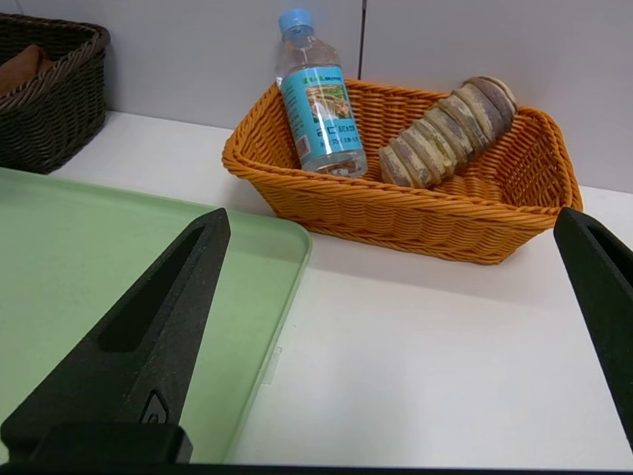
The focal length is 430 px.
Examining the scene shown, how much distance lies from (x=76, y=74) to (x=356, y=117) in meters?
0.293

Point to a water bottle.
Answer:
[320, 112]

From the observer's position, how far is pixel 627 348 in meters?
0.082

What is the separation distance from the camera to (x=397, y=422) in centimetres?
28.1

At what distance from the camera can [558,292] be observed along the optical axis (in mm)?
368

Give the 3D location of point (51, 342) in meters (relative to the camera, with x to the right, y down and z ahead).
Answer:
(-0.191, 0.076, 0.326)

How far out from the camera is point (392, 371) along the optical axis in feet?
1.019

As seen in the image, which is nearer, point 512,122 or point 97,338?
point 97,338

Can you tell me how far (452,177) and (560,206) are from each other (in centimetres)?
15.5

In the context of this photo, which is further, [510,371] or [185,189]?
[185,189]

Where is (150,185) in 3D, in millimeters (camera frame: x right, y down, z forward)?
(-177, -56, 477)

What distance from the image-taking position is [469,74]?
43.6 centimetres

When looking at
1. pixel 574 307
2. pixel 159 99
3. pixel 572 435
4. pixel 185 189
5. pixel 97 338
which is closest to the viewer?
pixel 97 338

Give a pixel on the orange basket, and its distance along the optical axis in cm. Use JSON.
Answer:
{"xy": [403, 211], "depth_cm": 34.2}

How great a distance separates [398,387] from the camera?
0.300m

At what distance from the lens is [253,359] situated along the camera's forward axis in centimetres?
31.5

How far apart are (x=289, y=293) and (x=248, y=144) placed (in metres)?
0.137

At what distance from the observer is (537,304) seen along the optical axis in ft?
1.174

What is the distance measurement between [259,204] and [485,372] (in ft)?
0.892
